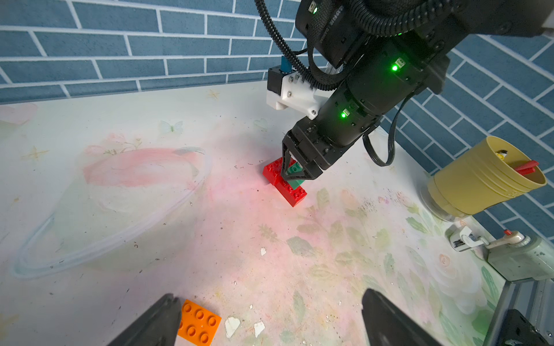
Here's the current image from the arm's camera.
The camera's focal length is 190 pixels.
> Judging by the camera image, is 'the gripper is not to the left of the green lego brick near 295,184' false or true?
false
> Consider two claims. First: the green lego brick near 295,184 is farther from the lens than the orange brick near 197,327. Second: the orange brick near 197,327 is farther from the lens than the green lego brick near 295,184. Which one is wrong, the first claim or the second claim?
the second claim
